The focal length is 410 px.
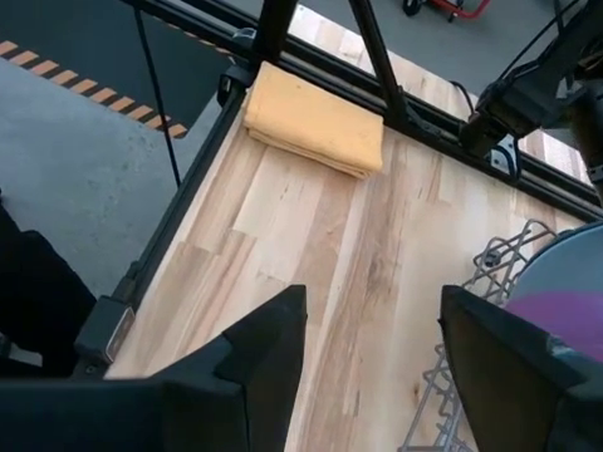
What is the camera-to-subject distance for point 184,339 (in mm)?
409

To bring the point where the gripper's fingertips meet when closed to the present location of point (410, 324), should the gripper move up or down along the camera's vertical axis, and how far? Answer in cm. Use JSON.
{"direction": "down", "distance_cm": 10.2}

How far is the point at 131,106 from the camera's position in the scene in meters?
1.37

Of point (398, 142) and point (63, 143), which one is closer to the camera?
point (398, 142)

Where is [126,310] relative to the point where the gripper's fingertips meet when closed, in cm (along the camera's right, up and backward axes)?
(-16.7, -5.3, -24.8)

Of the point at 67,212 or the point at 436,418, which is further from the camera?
the point at 67,212

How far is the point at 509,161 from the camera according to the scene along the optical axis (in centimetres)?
62.7

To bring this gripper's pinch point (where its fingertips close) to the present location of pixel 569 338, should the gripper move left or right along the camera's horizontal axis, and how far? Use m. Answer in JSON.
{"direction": "right", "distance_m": 0.181}

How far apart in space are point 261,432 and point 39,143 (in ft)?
4.61

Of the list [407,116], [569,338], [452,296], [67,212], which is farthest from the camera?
[67,212]

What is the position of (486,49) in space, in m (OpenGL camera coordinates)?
(1.104, 1.053, -2.329)

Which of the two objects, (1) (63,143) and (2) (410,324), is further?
(1) (63,143)

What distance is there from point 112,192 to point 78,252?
0.20 m

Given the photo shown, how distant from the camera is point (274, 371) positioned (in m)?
0.07

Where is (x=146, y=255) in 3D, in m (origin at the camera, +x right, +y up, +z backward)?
(-0.159, -0.031, -0.436)

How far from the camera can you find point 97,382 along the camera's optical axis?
0.121ft

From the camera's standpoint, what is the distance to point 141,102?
4.534 feet

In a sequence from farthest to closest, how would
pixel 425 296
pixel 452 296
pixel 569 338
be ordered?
1. pixel 425 296
2. pixel 569 338
3. pixel 452 296

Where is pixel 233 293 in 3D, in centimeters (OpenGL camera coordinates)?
(-7.2, -7.2, -44.3)

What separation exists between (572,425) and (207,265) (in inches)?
16.52

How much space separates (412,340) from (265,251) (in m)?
0.20

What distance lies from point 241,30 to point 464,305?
23.78 inches

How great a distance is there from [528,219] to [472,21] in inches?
89.54

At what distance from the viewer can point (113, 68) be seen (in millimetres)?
1407

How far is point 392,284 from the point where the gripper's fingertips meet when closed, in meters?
0.41

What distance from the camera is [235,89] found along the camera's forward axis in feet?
1.86

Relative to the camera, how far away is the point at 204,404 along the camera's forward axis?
0.152ft
